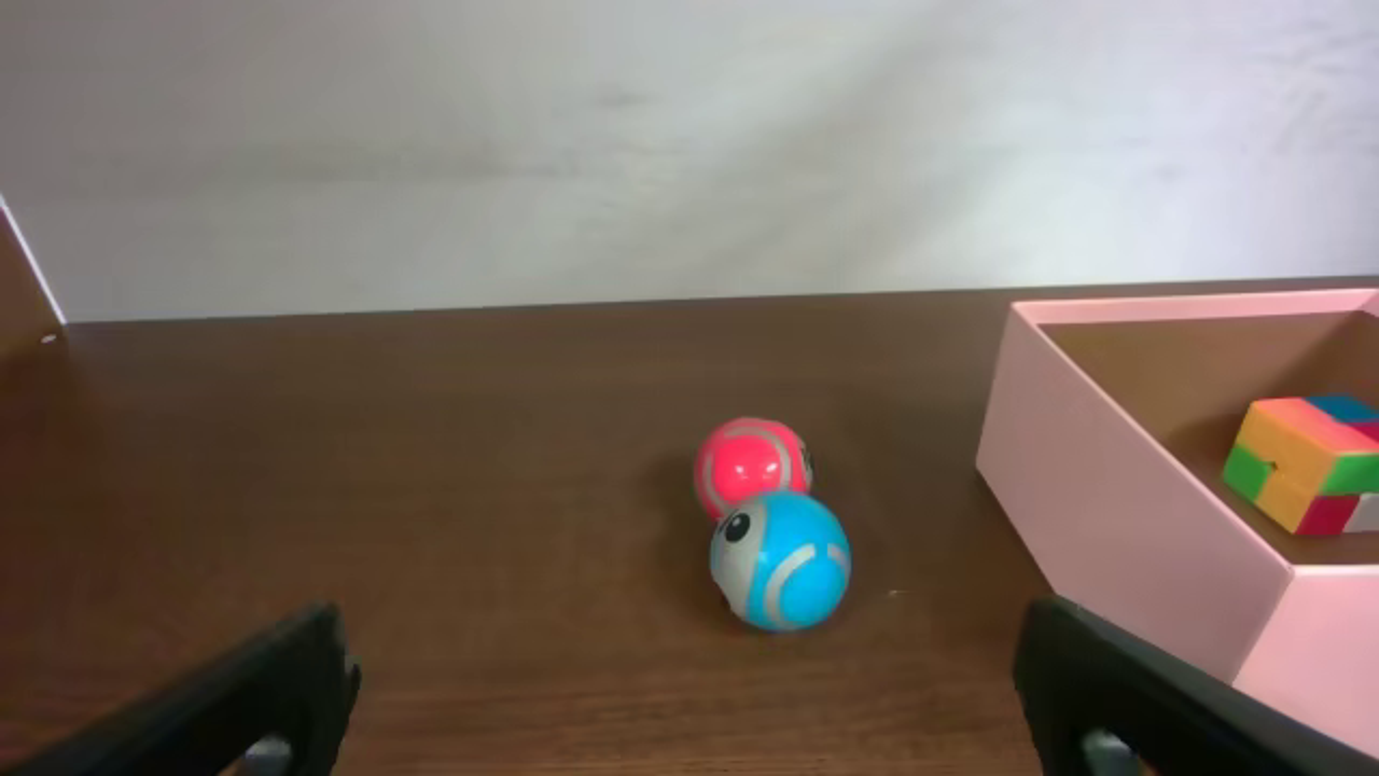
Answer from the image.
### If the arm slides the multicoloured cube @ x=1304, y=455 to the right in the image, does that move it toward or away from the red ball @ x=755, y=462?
away from

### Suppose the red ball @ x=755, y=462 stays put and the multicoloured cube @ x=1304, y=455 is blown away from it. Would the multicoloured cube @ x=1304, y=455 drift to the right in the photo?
yes

